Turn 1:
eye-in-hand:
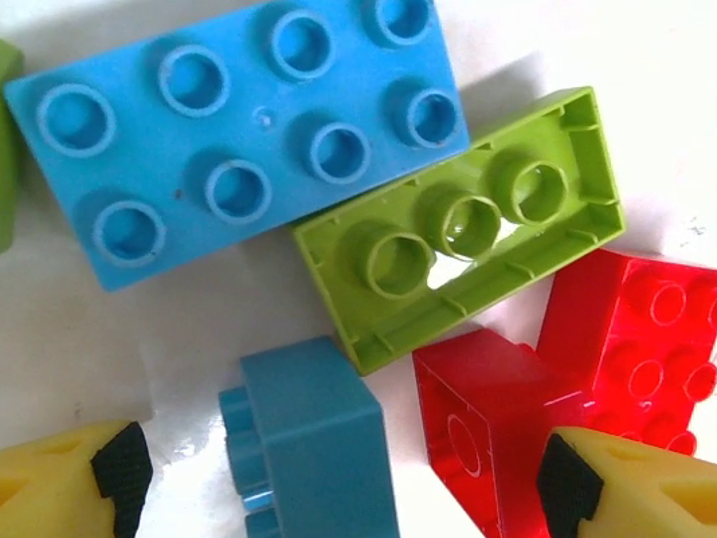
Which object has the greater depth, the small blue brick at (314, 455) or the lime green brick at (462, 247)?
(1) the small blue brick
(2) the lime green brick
(2) the lime green brick
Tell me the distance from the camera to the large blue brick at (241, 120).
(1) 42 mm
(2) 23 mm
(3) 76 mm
(3) 76 mm
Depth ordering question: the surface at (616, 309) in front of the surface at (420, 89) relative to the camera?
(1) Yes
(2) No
(2) No
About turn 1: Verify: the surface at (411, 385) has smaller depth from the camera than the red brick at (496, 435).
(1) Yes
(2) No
(2) No
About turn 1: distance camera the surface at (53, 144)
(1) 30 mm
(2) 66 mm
(2) 66 mm
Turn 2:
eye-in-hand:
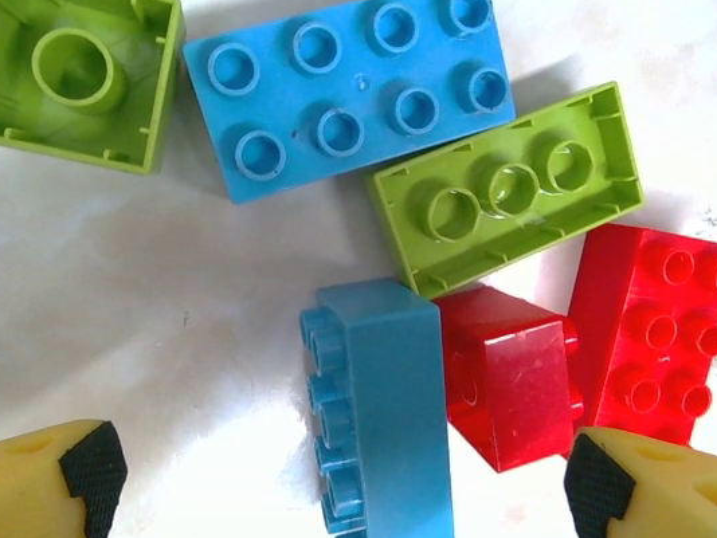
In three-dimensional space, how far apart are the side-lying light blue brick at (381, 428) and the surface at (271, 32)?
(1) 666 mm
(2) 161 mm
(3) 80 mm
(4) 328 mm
(3) 80 mm
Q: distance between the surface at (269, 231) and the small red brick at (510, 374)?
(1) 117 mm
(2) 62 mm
(2) 62 mm
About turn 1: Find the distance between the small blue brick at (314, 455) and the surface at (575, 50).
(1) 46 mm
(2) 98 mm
(2) 98 mm
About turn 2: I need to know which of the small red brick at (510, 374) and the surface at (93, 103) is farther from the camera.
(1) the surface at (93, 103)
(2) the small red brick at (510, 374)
(2) the small red brick at (510, 374)
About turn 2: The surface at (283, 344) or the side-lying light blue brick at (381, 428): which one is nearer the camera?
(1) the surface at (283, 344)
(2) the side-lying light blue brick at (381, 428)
(2) the side-lying light blue brick at (381, 428)
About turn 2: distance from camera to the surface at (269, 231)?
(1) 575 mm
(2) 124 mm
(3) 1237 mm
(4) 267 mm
(2) 124 mm
